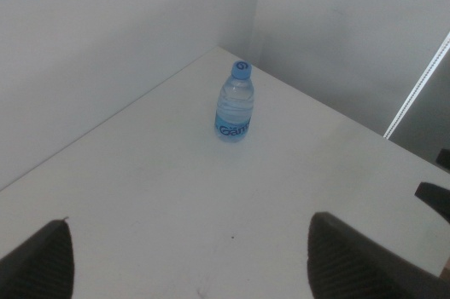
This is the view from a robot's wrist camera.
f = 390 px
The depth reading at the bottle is 25.3 in.
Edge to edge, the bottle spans 2.4 in.
